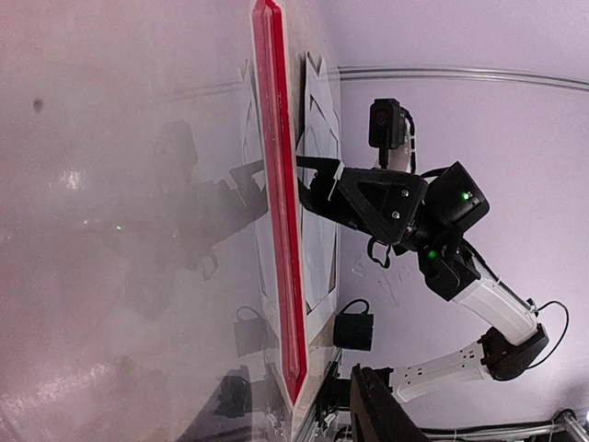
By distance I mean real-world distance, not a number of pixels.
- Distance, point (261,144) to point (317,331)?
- 338mm.
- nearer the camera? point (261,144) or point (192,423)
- Point (192,423).
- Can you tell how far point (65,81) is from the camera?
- 92mm.
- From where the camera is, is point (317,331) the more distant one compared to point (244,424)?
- Yes.
